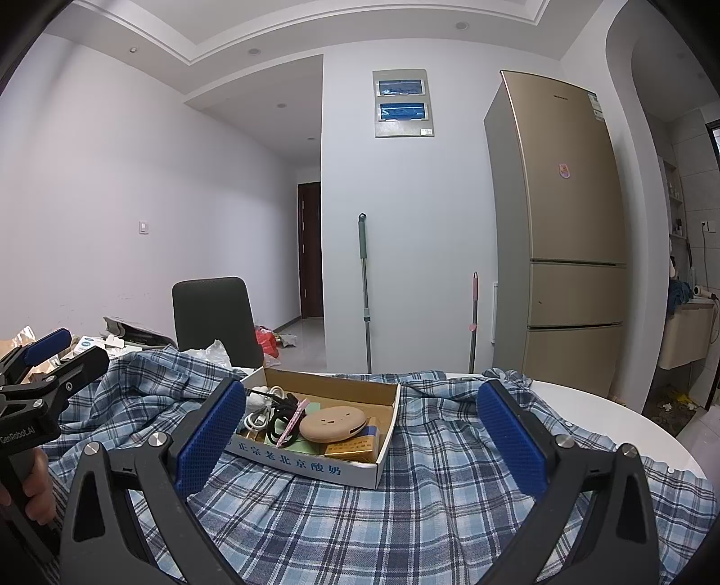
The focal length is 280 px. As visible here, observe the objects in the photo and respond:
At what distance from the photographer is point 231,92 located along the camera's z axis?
1.634 m

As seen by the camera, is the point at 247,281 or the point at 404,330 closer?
the point at 404,330

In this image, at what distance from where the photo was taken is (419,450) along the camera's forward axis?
294mm

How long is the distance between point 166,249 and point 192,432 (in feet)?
7.219

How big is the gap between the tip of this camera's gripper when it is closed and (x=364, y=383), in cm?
30.0

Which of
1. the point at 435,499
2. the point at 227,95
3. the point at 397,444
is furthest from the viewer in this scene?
the point at 227,95

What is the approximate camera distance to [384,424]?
0.363 m

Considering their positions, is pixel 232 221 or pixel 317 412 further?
pixel 232 221

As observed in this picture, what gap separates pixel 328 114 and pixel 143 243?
4.916 ft

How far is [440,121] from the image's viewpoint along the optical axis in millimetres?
1262

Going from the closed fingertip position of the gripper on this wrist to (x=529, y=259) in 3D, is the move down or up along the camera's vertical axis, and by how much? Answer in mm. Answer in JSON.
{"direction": "up", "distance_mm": 188}

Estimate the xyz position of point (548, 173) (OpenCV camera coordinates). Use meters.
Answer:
(0.711, -0.474, 0.774)

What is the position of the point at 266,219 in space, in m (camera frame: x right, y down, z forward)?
(-1.168, -1.027, 3.261)

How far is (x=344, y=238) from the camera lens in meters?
1.467

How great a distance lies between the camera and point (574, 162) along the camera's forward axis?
28.76 inches

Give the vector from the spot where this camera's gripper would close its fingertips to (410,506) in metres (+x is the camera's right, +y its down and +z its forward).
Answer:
(0.049, 0.162, 0.080)

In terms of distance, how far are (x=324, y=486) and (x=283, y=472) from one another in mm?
51

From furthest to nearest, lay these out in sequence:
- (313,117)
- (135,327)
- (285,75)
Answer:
(313,117) → (285,75) → (135,327)

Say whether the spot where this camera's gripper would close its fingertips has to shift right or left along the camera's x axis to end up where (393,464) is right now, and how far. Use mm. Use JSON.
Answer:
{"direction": "right", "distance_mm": 39}

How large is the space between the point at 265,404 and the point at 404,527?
253 mm

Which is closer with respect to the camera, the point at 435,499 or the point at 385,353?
the point at 435,499

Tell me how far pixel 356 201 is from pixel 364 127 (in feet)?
1.508

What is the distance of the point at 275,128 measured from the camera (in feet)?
8.341

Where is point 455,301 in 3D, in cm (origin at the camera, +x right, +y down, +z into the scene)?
(51.1, 0.6, 139.9)

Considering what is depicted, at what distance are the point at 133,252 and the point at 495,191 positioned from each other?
2.241 meters

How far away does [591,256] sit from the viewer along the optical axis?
777mm

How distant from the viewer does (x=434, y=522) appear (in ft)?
0.588
